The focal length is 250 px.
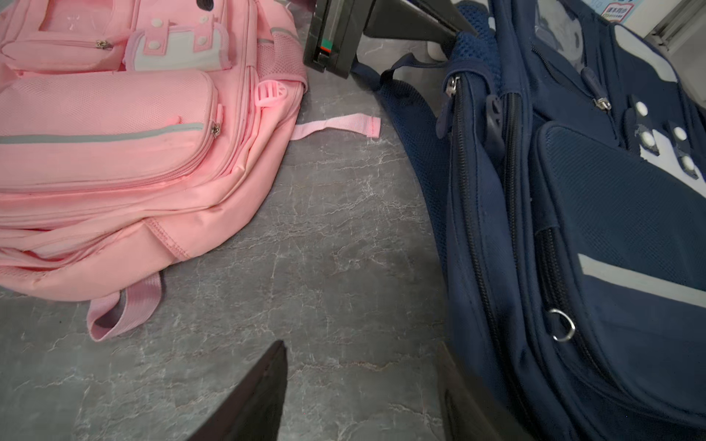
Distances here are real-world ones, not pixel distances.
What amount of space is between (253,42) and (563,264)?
36.1 centimetres

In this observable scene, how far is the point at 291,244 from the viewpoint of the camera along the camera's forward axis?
263 mm

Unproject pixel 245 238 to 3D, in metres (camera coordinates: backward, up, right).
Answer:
(-0.267, -0.022, -0.118)

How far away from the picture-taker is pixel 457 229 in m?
0.147

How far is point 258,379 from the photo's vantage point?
7.8cm

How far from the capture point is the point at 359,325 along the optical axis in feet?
0.750

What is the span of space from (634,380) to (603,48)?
1.038 ft

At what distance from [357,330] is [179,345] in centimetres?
16.4

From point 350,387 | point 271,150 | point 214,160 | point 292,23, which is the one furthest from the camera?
point 292,23

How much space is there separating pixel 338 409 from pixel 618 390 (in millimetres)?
178

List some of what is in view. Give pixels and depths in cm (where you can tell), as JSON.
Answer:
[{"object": "metal slider", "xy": [453, 86], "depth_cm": 16.5}, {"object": "metal ring", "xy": [561, 324]}, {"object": "loose pink strap", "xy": [336, 126], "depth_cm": 32.6}]

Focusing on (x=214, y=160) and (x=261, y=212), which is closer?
(x=214, y=160)

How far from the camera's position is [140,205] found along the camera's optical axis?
0.212 metres

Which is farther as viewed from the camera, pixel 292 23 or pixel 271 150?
pixel 292 23

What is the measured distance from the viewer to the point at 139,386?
0.708 feet

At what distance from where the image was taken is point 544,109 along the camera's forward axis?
0.627 ft

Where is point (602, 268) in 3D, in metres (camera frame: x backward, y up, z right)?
(-0.143, -0.028, 0.142)

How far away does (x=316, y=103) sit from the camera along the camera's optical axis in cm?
34.7
